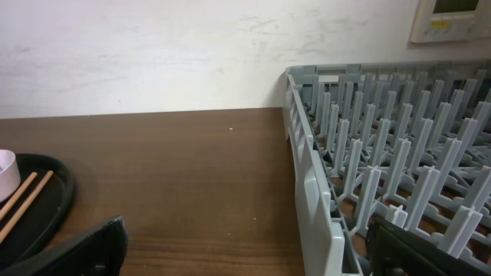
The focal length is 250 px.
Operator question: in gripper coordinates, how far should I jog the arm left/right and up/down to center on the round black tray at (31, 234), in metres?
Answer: left: 0.264, then down: 0.166
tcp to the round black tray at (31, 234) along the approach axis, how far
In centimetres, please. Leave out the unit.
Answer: 15.5
